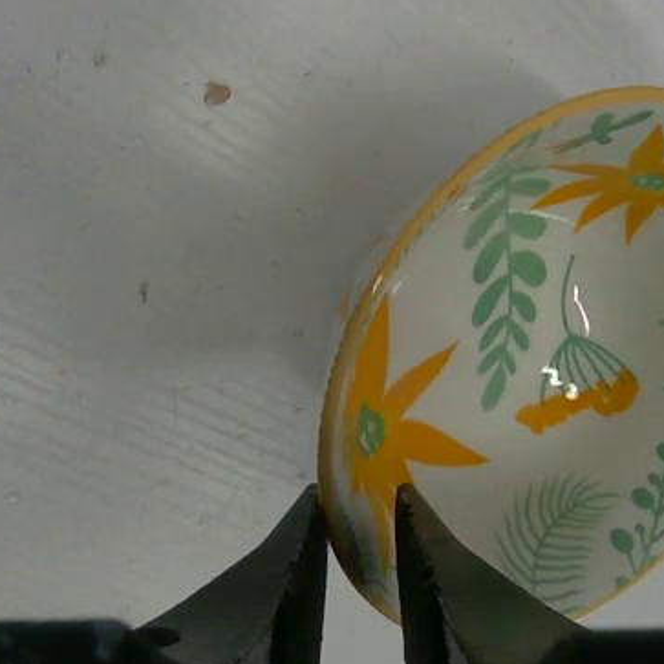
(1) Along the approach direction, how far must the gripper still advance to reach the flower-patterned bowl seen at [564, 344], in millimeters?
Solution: 55
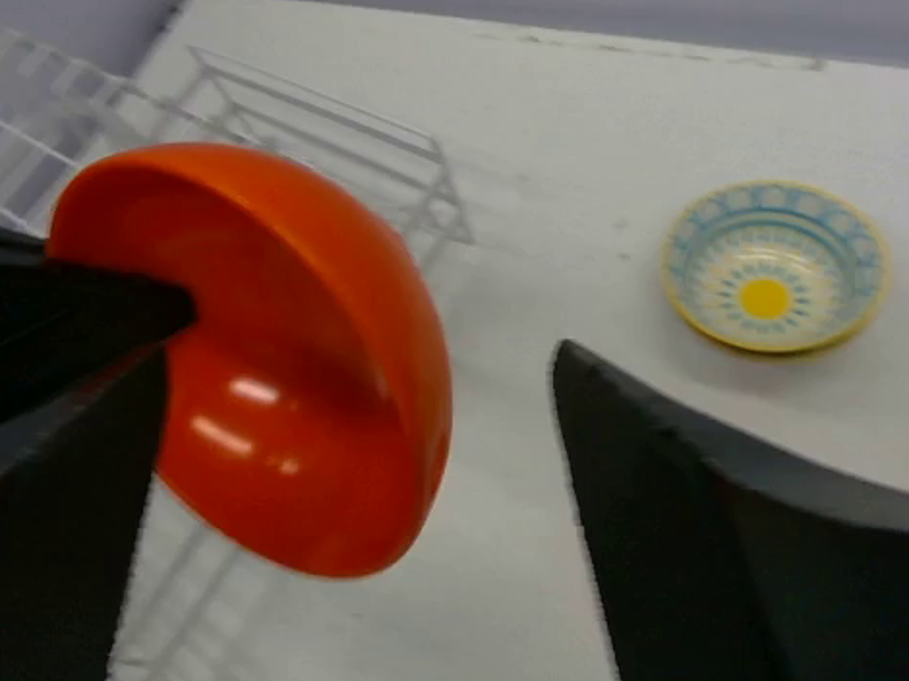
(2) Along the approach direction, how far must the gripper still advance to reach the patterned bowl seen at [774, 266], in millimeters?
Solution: 231
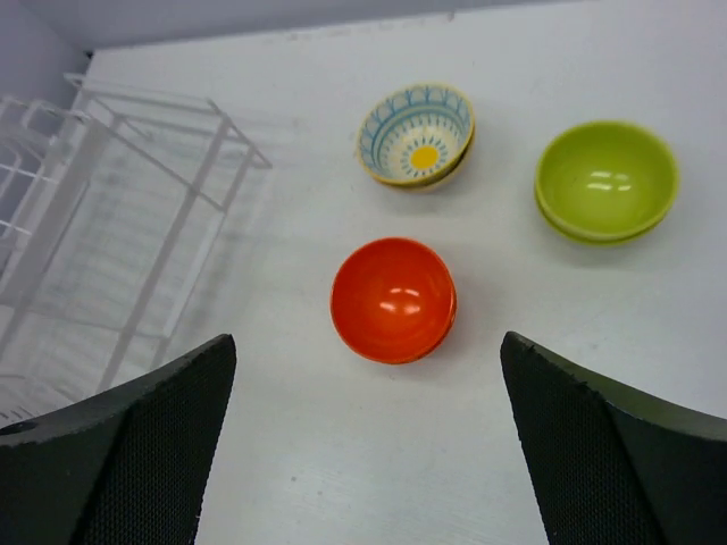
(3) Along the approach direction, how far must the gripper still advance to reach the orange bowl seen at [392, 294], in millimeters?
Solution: 190
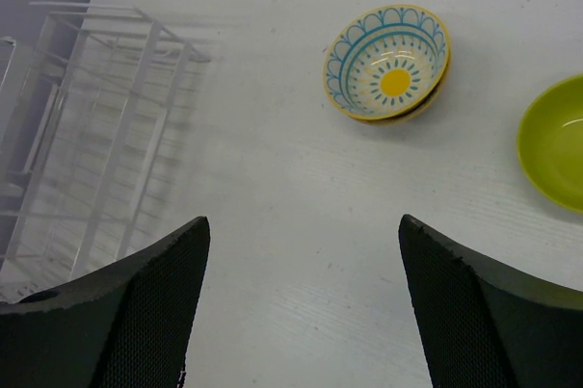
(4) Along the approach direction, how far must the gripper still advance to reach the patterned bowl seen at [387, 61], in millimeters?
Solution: 267
